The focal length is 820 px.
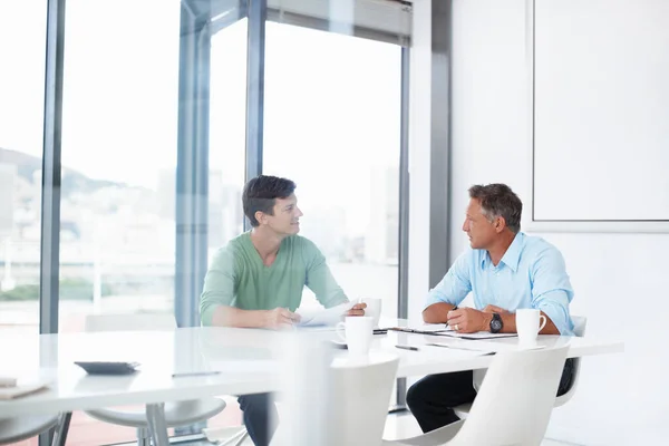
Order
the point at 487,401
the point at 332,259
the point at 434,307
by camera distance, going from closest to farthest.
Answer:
1. the point at 487,401
2. the point at 434,307
3. the point at 332,259

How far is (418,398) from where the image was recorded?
265 cm

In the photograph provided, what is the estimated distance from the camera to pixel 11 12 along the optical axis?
306 centimetres

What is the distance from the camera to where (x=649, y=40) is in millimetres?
3400

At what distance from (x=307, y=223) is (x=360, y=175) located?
18.3 inches

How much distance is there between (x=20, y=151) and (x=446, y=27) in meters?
2.31

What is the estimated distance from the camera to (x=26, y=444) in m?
2.45

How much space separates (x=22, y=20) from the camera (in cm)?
309

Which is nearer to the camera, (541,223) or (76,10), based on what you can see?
(76,10)

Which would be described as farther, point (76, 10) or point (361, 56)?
point (361, 56)

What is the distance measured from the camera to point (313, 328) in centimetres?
237

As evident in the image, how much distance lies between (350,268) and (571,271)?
1.09 metres

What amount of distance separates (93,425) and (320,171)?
5.50ft

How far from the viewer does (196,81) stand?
3.50 metres

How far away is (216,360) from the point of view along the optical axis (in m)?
1.73

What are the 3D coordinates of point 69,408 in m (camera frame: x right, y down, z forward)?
(-0.43, 0.30, 1.31)

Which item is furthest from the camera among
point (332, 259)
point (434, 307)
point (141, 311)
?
point (332, 259)

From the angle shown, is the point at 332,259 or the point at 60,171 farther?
the point at 332,259

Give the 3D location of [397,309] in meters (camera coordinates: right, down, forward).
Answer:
(0.34, 0.47, 4.45)

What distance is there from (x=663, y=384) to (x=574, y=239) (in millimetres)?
734

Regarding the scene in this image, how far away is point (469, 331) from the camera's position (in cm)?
238

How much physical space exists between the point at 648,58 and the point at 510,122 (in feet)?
2.56

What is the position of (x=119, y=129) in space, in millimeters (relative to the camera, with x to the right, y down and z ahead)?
(-863, -374, 3281)
